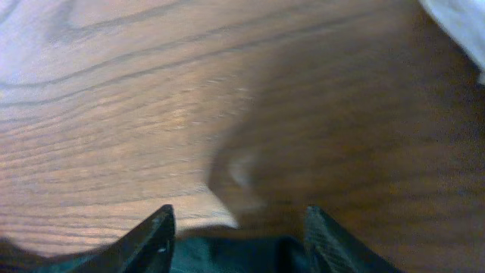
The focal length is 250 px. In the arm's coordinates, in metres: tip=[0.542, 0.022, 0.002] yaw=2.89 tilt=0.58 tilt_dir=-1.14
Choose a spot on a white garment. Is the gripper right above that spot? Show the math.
White garment: at (458, 14)
Spot straight below the gripper: (252, 215)
Gap right in the picture ≈ 0.069 m
Gap up in the picture ≈ 0.070 m
Picture right, in the arm's axes = (cos(yaw), sin(yaw)) = (cos(2.89), sin(2.89)) = (-0.969, 0.249)
Picture up, in the arm's axes = (-sin(yaw), cos(yaw)) = (-0.249, -0.969)
Move = gap right × picture right + gap up × picture up = 0.069 × (-0.969, 0.249) + 0.070 × (-0.249, -0.969) = (-0.084, -0.051) m
New position = tip + move = (0.542, 0.022) + (-0.084, -0.051) = (0.458, -0.029) m
Distance to move = √((-0.084)² + (-0.051)²) = 0.098 m
Lined up (within 0.02 m)? 0.098 ≥ 0.02, so no
